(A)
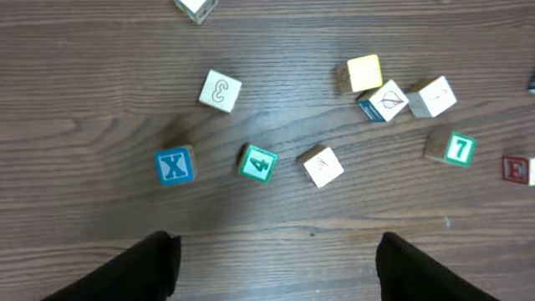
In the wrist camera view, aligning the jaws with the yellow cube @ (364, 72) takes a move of 4in right and 1in up.
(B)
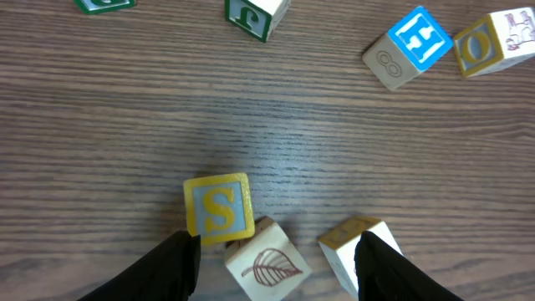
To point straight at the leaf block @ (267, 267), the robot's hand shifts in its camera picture down.
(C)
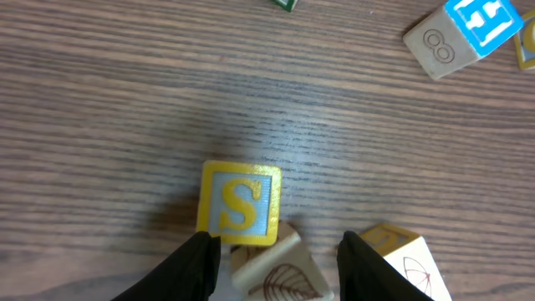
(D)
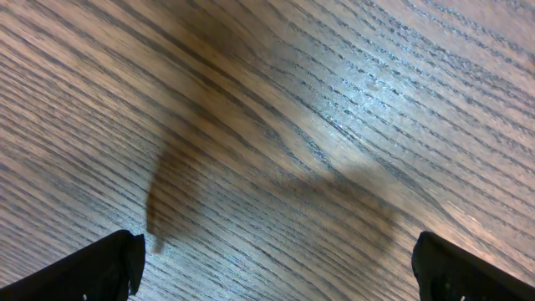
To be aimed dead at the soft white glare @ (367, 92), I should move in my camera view up.
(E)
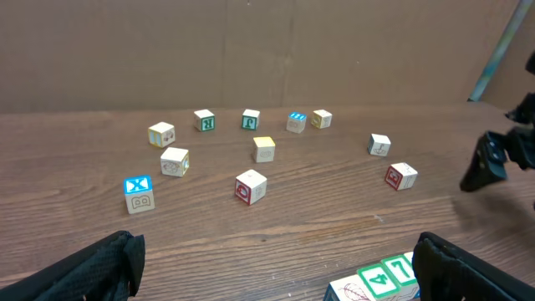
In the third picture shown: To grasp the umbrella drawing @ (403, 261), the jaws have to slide right.
